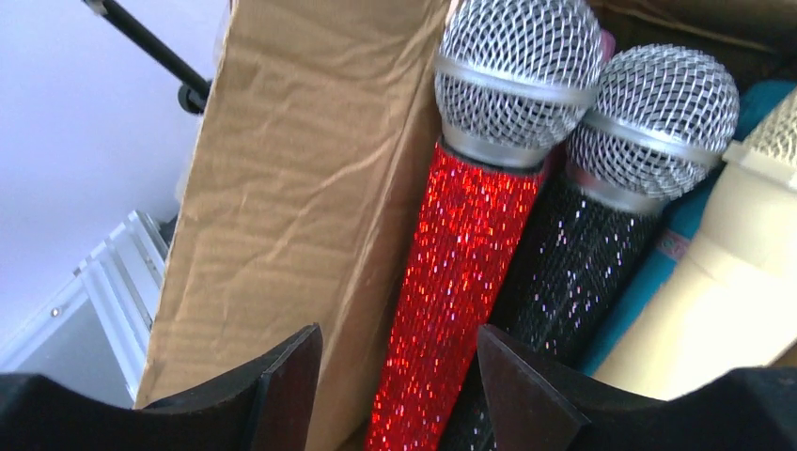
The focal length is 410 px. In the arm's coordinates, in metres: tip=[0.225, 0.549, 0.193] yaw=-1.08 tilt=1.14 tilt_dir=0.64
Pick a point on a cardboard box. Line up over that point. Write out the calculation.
Cardboard box: pixel (322, 124)
Going straight down, the gripper lands at: (411, 336)
Offset right in the picture ≈ -0.006 m
Offset up in the picture ≈ 0.054 m
Picture right, in the arm's axes = (cos(yaw), sin(yaw)) = (cos(-1.08), sin(-1.08)) = (0.471, -0.882)
Picture up, in the arm's axes = (-sin(yaw), cos(yaw)) = (0.882, 0.471)
Move = offset right × picture right + offset up × picture up = -0.006 × (0.471, -0.882) + 0.054 × (0.882, 0.471) = (0.045, 0.031) m
Target = tip + move = (0.225, 0.549) + (0.045, 0.031) = (0.270, 0.580) m
Length of the move = √(0.045² + 0.031²) = 0.055 m
Lined up to begin with (within 0.02 m)? 0.055 ≥ 0.02, so no
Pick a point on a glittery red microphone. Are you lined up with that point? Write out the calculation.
Glittery red microphone: pixel (519, 65)
Going straight down, the gripper lands at: (411, 336)
Offset right in the picture ≈ 0.052 m
Offset up in the picture ≈ 0.061 m
Picture right, in the arm's axes = (cos(yaw), sin(yaw)) = (cos(-1.08), sin(-1.08)) = (0.471, -0.882)
Picture up, in the arm's axes = (-sin(yaw), cos(yaw)) = (0.882, 0.471)
Move = offset right × picture right + offset up × picture up = 0.052 × (0.471, -0.882) + 0.061 × (0.882, 0.471) = (0.078, -0.017) m
Target = tip + move = (0.225, 0.549) + (0.078, -0.017) = (0.303, 0.532) m
Length of the move = √(0.078² + (-0.017)²) = 0.080 m
Lined up (within 0.02 m)? 0.080 ≥ 0.02, so no
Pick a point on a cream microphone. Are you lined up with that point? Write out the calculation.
Cream microphone: pixel (715, 326)
Going straight down, the gripper lands at: (411, 336)
Offset right in the picture ≈ 0.097 m
Offset up in the picture ≈ -0.004 m
Picture right, in the arm's axes = (cos(yaw), sin(yaw)) = (cos(-1.08), sin(-1.08)) = (0.471, -0.882)
Picture up, in the arm's axes = (-sin(yaw), cos(yaw)) = (0.882, 0.471)
Move = offset right × picture right + offset up × picture up = 0.097 × (0.471, -0.882) + (-0.004) × (0.882, 0.471) = (0.042, -0.087) m
Target = tip + move = (0.225, 0.549) + (0.042, -0.087) = (0.267, 0.462) m
Length of the move = √(0.042² + (-0.087)²) = 0.097 m
Lined up (within 0.02 m)? 0.097 ≥ 0.02, so no
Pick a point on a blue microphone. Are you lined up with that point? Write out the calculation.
Blue microphone: pixel (762, 98)
Going straight down, the gripper lands at: (411, 336)
Offset right in the picture ≈ 0.122 m
Offset up in the picture ≈ 0.061 m
Picture right, in the arm's axes = (cos(yaw), sin(yaw)) = (cos(-1.08), sin(-1.08)) = (0.471, -0.882)
Picture up, in the arm's axes = (-sin(yaw), cos(yaw)) = (0.882, 0.471)
Move = offset right × picture right + offset up × picture up = 0.122 × (0.471, -0.882) + 0.061 × (0.882, 0.471) = (0.111, -0.079) m
Target = tip + move = (0.225, 0.549) + (0.111, -0.079) = (0.336, 0.470) m
Length of the move = √(0.111² + (-0.079)²) = 0.136 m
Lined up (within 0.02 m)? 0.136 ≥ 0.02, so no
